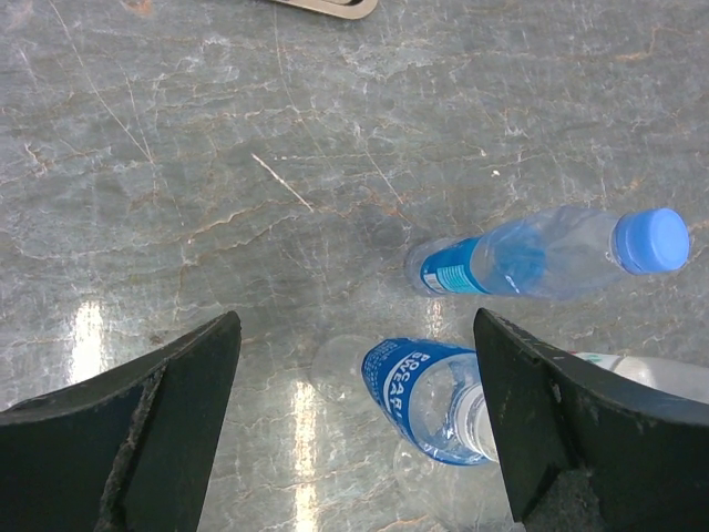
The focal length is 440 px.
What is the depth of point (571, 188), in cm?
50.5
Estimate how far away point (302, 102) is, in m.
0.376
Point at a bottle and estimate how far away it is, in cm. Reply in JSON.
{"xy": [567, 252], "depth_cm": 25.0}
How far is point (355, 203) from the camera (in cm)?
38.9
